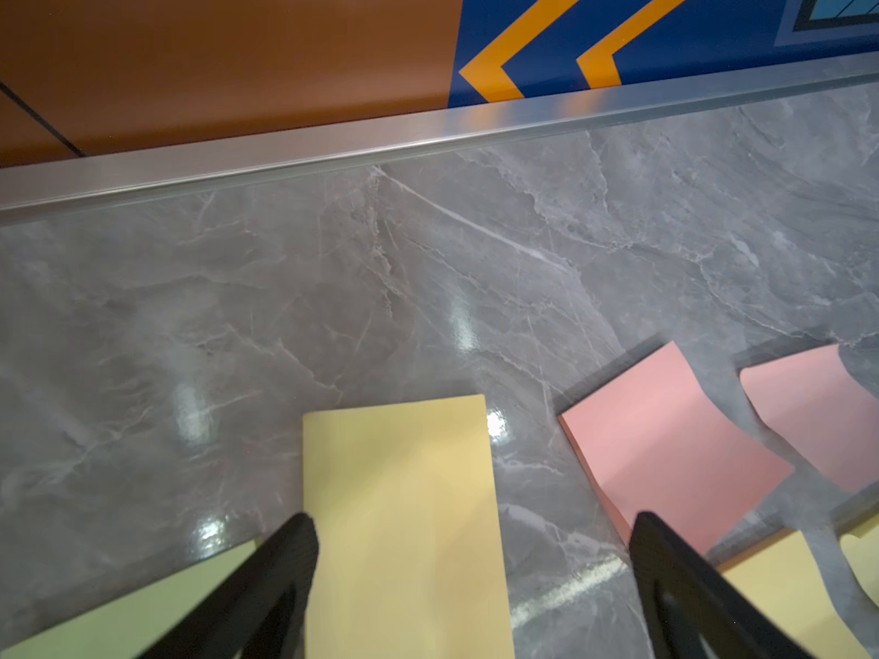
Q: The pink page seen at x=669, y=458 is fixed in place; which horizontal direction should the curled yellow page seen at x=409, y=582 be shifted to reach it?
A: right
Q: Say left or right: where is the green page seen at x=112, y=632 relative to the gripper in the picture?
A: left
Q: Vertical direction only, in the image: which way is the pink page seen at x=669, y=458 from the green page seen at x=112, y=632, up or down?
A: up
Q: The curled yellow page seen at x=409, y=582 is the goal: which vertical direction on screen gets the pink page seen at x=669, y=458 there?
A: down
